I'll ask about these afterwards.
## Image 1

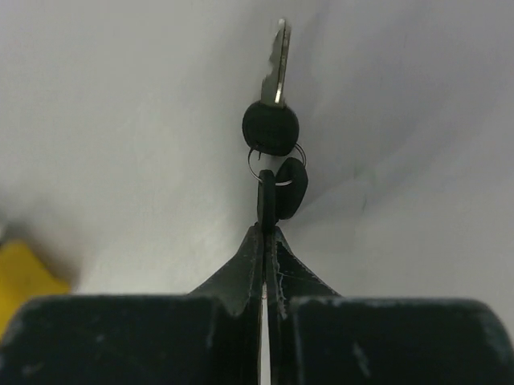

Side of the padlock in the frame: left.
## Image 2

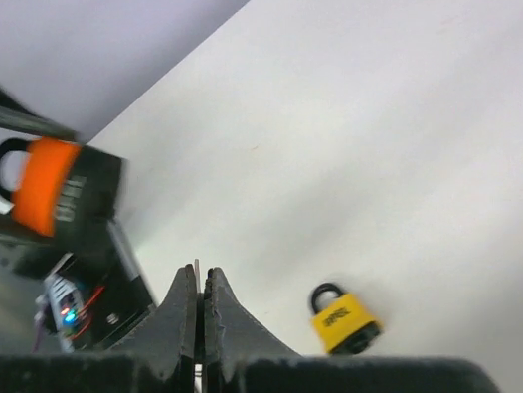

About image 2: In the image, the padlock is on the right.
